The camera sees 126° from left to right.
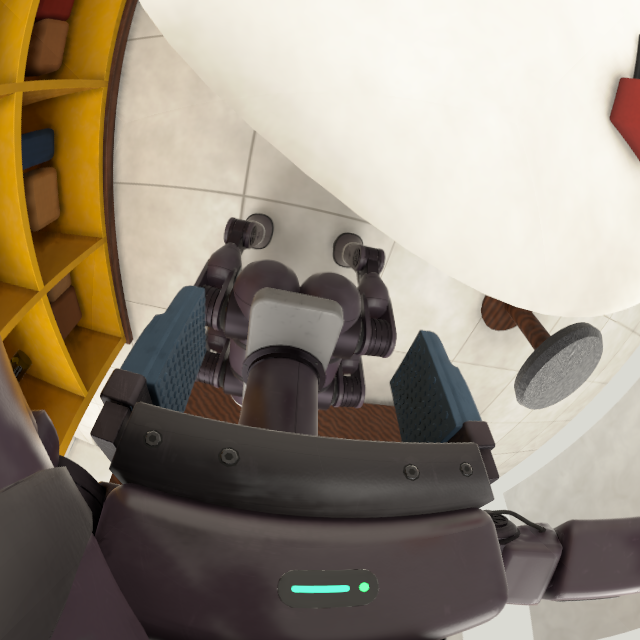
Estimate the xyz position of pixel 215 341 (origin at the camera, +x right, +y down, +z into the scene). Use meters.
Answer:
(-0.303, 0.062, 0.803)

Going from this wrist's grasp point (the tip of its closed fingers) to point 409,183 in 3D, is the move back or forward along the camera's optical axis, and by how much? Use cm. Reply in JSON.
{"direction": "forward", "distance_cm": 9.3}

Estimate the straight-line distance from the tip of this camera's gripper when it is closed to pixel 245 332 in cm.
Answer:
52.1

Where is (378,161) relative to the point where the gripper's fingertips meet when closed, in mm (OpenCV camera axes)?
(54, -142, 83)

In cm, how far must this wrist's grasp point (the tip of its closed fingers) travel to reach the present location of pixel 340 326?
44.8

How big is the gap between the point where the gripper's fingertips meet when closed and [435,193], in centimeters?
19.1

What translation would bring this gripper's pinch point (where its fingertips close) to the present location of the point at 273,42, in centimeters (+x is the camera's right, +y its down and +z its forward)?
(-3.1, -22.4, 1.8)

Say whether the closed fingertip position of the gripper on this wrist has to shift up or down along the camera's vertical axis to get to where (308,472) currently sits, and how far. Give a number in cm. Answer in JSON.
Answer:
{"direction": "down", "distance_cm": 2.3}

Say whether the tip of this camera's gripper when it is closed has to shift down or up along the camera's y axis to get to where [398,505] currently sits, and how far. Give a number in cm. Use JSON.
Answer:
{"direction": "down", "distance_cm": 3.2}

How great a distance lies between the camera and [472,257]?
10.49 inches

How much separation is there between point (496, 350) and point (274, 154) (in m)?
1.52

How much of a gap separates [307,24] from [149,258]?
1.22 metres

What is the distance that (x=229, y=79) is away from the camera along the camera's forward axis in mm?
168

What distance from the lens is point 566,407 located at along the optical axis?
1.99 m

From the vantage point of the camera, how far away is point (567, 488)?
2470 millimetres

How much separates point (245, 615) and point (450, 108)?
297 mm

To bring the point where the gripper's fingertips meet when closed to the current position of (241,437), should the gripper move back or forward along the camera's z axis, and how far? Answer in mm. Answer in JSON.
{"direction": "back", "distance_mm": 71}

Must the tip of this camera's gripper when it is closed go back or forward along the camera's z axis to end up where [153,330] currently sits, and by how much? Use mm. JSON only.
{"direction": "back", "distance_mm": 45}

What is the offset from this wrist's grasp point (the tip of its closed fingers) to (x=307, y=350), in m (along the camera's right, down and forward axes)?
(-0.021, 0.055, 0.485)

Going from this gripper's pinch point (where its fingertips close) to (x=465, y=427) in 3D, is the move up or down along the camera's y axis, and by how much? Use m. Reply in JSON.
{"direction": "down", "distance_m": 0.026}
